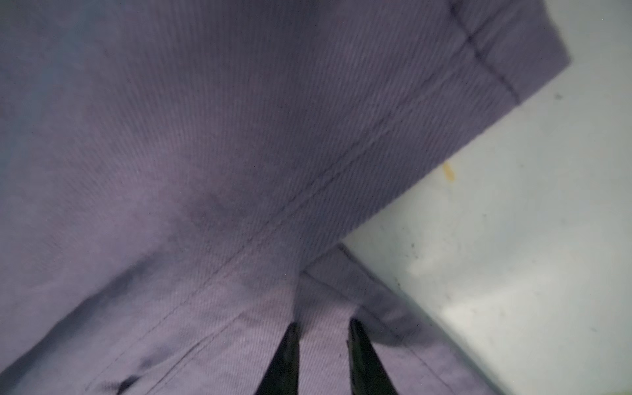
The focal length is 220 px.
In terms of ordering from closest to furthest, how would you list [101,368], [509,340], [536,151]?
[536,151] < [509,340] < [101,368]

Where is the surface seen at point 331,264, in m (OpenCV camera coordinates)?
(0.004, 0.022, 0.087)

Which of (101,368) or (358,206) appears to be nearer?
(358,206)

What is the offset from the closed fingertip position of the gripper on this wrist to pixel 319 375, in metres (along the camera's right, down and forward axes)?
(0.000, 0.026, 0.012)

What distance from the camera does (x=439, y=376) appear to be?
9.6cm

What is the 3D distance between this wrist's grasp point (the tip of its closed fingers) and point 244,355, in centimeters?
4.4

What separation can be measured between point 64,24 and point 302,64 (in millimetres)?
76

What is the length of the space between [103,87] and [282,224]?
7.1 cm

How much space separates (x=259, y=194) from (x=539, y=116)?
3.48 inches

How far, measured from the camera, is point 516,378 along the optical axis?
92mm

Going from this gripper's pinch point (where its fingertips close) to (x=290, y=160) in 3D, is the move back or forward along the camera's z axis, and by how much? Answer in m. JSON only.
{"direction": "back", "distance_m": 0.018}

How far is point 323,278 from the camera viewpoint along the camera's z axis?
3.51 inches

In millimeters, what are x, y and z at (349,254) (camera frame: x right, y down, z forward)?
(11, 17, 85)

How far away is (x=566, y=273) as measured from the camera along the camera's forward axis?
7.6 cm

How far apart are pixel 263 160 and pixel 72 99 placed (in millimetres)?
66

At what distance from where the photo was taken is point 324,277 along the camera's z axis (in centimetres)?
8.9

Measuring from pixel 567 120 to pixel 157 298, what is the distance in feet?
0.524

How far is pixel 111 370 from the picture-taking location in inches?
4.86

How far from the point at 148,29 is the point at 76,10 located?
22 mm

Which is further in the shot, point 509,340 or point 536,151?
point 509,340

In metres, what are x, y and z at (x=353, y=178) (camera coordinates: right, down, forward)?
(0.011, -0.008, 0.074)

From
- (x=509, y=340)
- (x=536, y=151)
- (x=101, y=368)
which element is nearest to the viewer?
(x=536, y=151)

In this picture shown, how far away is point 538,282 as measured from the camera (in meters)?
0.078

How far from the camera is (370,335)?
0.308 ft

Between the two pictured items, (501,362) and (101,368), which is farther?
(101,368)

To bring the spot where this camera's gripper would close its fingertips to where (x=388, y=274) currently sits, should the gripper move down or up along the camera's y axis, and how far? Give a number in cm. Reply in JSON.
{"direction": "up", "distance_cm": 2.6}

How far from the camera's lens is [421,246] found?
80mm
